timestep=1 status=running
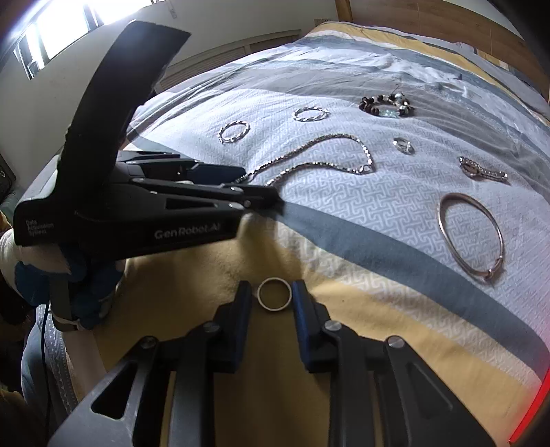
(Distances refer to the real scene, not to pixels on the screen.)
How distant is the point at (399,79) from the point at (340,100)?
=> 19.5 centimeters
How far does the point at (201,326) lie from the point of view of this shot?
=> 7.2 centimeters
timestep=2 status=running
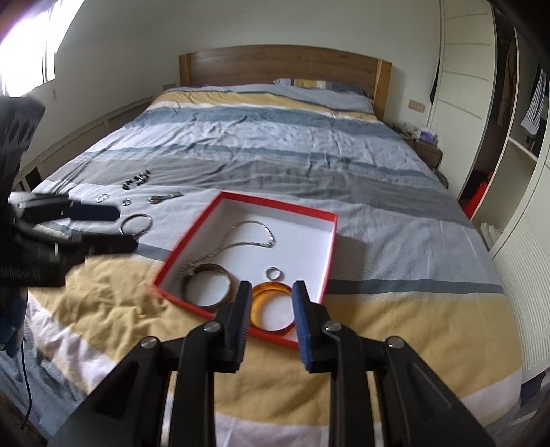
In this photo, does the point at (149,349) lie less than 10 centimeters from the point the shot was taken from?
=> yes
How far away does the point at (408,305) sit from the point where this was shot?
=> 23.8 centimeters
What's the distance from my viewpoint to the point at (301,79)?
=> 136.4 centimeters
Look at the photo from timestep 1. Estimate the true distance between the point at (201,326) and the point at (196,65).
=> 152.2 centimeters
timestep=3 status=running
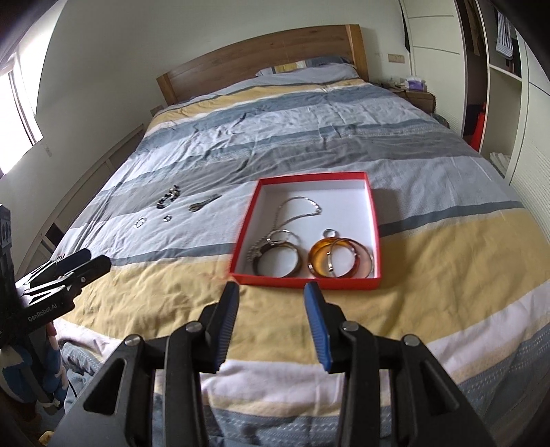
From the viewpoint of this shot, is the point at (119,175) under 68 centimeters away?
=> no
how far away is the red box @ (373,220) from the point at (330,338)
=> 25.3 centimeters
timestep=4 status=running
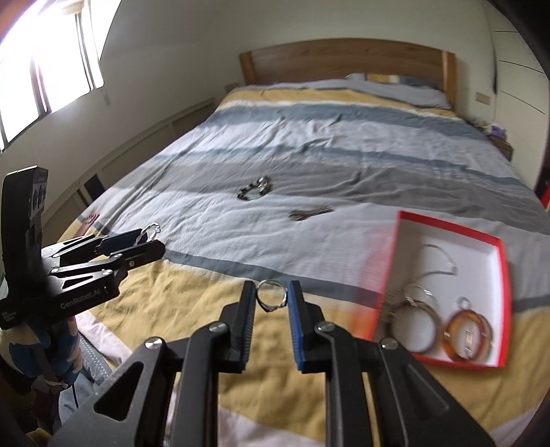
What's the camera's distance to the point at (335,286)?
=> 26.3 centimeters
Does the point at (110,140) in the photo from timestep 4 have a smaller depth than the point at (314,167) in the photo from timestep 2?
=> no
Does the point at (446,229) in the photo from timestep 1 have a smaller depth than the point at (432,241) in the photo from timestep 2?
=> yes
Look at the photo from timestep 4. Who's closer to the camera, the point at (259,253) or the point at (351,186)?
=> the point at (259,253)
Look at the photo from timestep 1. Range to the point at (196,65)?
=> 99.3 centimeters
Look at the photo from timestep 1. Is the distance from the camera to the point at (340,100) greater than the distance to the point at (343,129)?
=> yes
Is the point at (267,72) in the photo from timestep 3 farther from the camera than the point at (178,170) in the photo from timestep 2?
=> yes
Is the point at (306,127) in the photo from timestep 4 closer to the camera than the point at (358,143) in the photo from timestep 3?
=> no
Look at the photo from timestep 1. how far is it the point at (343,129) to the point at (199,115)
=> 23.4 centimeters
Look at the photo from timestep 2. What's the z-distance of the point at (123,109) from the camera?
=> 138.5 centimeters
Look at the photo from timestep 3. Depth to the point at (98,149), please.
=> 128.8 centimeters
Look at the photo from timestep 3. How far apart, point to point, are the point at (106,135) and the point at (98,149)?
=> 17.3 centimeters
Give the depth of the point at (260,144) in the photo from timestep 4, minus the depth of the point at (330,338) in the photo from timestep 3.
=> 59.6 centimeters
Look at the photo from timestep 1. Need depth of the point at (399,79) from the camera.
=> 26.8 centimeters
